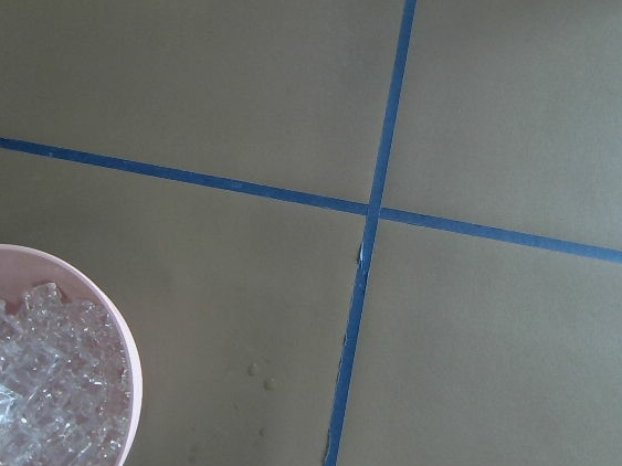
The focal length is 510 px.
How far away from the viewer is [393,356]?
1.363 feet

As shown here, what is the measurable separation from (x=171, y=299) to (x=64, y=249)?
103mm

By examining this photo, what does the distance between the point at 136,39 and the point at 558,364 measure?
466mm

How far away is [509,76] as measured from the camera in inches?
18.29

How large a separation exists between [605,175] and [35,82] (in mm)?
518

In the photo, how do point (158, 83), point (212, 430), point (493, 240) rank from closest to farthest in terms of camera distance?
point (212, 430)
point (493, 240)
point (158, 83)

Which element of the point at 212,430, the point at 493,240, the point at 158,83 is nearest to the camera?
the point at 212,430

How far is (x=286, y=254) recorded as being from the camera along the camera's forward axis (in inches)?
16.99

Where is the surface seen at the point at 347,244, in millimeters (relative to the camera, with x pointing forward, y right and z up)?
(433, 31, -10)

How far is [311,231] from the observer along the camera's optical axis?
17.16 inches

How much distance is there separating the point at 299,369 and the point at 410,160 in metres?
0.201

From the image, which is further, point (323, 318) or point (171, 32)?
point (171, 32)

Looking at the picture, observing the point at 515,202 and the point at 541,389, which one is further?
the point at 515,202

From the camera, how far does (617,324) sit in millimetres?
421

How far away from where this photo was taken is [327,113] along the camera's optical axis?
18.00 inches

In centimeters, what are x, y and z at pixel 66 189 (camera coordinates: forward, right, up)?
(44.3, -21.4, 3.8)

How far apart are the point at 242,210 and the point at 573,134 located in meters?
0.300

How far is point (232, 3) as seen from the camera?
18.87 inches

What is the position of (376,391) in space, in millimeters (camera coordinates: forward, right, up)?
(410, 52, -126)

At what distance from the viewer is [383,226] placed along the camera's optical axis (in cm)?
43.7

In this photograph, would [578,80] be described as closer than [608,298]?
No

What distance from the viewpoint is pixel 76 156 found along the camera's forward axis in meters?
0.449

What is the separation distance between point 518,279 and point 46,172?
1.365 feet
